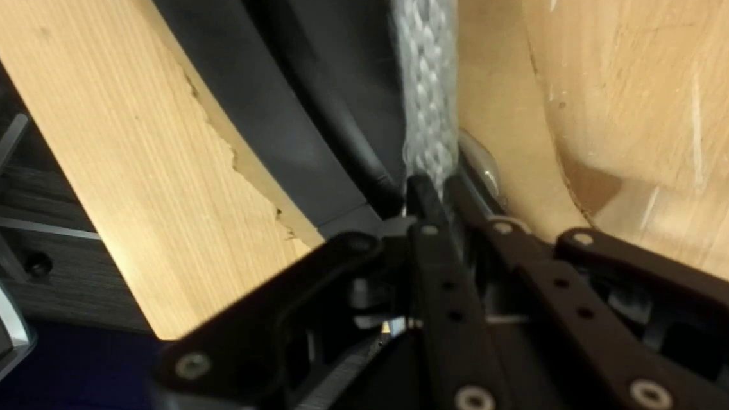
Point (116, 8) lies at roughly 263 mm from the camera.
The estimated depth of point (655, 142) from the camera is 276 mm.
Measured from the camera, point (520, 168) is 285 mm away.
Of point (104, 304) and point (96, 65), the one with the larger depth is point (104, 304).
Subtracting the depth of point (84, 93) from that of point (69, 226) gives 1198 mm.
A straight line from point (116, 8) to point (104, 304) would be 1690 mm long.
